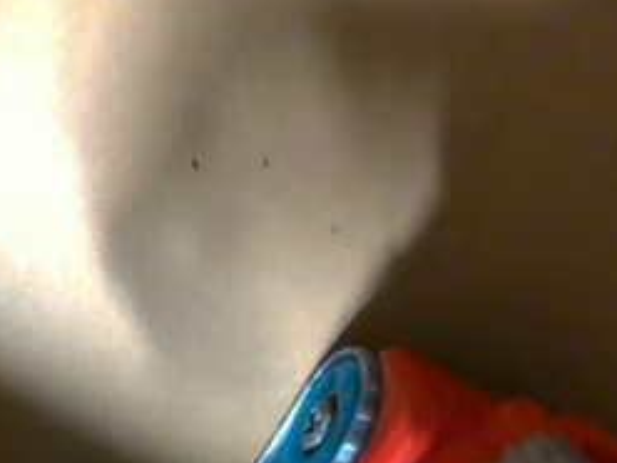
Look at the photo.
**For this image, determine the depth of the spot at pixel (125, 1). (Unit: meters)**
0.131 m, roughly.

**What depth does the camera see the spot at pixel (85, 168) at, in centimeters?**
Approximately 13.7 cm.

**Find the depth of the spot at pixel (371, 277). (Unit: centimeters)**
14.7 cm, roughly.

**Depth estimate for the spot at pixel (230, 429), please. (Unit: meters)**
Depth: 0.151 m.

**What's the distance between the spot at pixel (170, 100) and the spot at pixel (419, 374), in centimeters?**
5.9 cm

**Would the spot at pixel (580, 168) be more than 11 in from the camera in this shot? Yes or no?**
no

